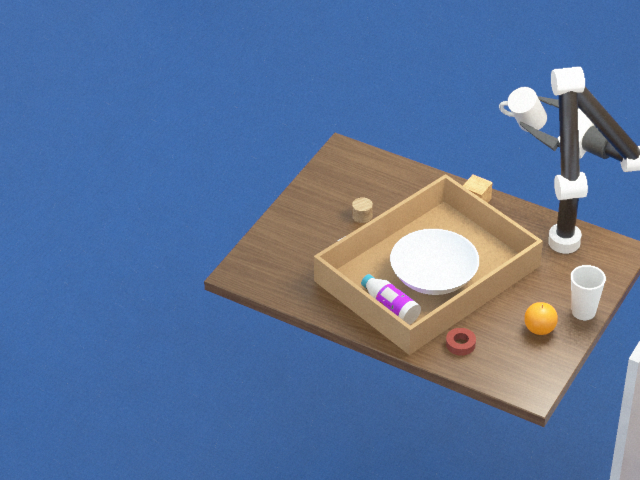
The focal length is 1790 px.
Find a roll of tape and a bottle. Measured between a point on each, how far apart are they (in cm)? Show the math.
Roll of tape: at (461, 347), depth ≈ 373.4 cm
Bottle: at (392, 298), depth ≈ 379.5 cm
Gap in the image plane ≈ 17.4 cm
Depth gap = 379.5 − 373.4 = 6.1 cm
Distance = √(gap in the image plane² + depth gap²) = √(17.4² + 6.1²) = 18.4 cm
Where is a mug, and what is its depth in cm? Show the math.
Position in the image: (525, 108)
Opposite edges: (511, 95), (542, 126)
Size in pixels = √((542 − 511)² + (126 − 95)²) = 44 px
Real size ≈ 10.6 cm
Depth = focal length × real size ÷ size in pixels = 1790 × 10.6 ÷ 44 = 431.2 cm
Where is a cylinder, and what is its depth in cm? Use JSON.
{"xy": [362, 210], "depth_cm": 402.2}
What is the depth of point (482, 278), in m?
3.80
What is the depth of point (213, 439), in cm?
451.1
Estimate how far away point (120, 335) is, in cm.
477.9
